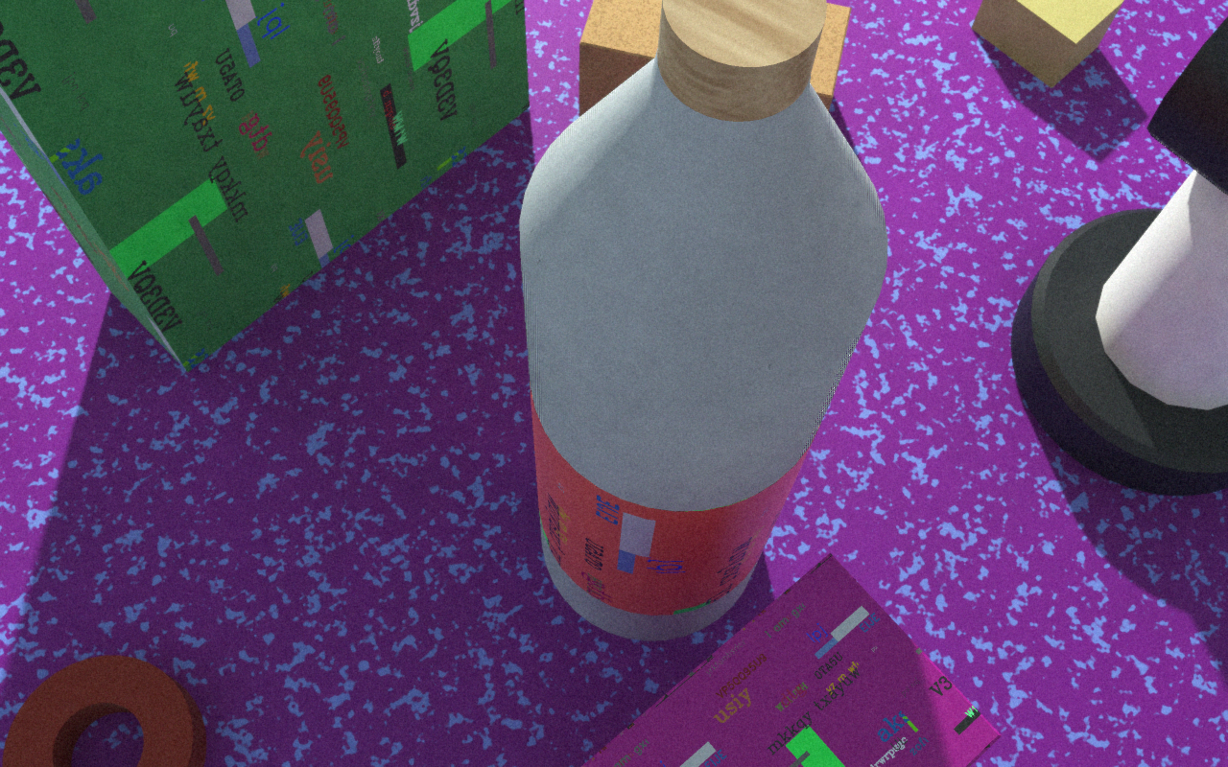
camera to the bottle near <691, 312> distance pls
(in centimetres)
Roughly 26.9 cm from the viewpoint.

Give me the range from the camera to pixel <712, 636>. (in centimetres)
It's 49.5 cm away.

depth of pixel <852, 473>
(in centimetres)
Close to 52.5 cm.

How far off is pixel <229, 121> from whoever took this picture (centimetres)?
Pixel <229, 121> sits about 44.4 cm away.

